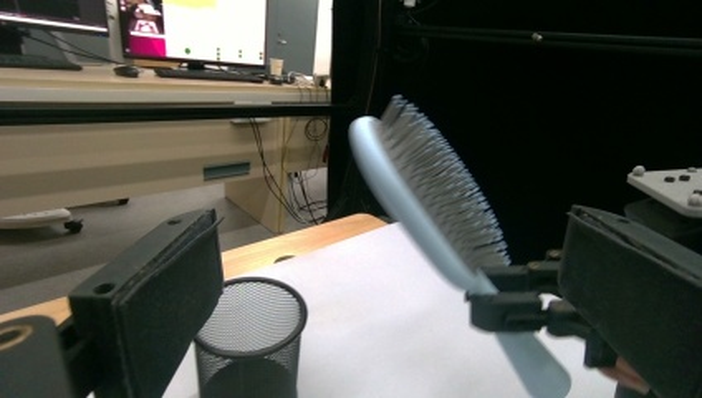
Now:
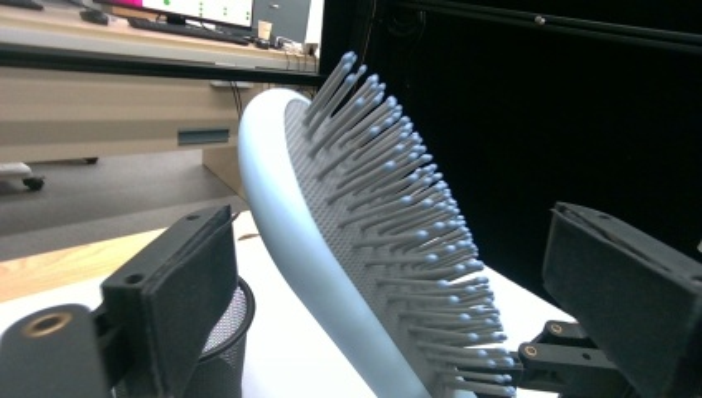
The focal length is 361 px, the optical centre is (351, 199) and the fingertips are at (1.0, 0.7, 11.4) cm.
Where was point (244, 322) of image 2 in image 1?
[298, 326]
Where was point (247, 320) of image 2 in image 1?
[301, 324]
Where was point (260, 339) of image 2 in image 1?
[317, 341]
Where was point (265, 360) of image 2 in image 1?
[323, 362]
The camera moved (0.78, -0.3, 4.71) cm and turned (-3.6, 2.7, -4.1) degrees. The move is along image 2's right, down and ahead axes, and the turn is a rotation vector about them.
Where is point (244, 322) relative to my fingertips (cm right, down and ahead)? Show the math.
Same point in image 1: (298, 326)
Lens distortion: small
Corrected for the turn = (298, 326) rotated by (3.6, -2.7, 4.1) degrees = (274, 297)
Shift in x = 274 - 244 = 30 px
Pixels from centre = 274 - 351 = -77 px
Depth = (focal length * move right - pixels from centre * move ahead) / shift = (361 * 0.78 - (-77) * 4.71) / 30 = (281.58 - (-362.67)) / 30 = 644.25 / 30 = 21.5 cm
Right of the camera = (x - centre x) * depth / focal length = (244 - 351) * 21.5 / 361 = -6.4 cm
Down from the camera = (y - centre y) * depth / focal length = (322 - 199) * 21.5 / 361 = 7.3 cm
From the fingertips = (right, down, depth) - fingertips = (-6.4, 7.3, 21.5) - (1.0, 0.7, 11.4) = (-7.4, 6.6, 10.1) cm
Is that point where the fingertips would close? no
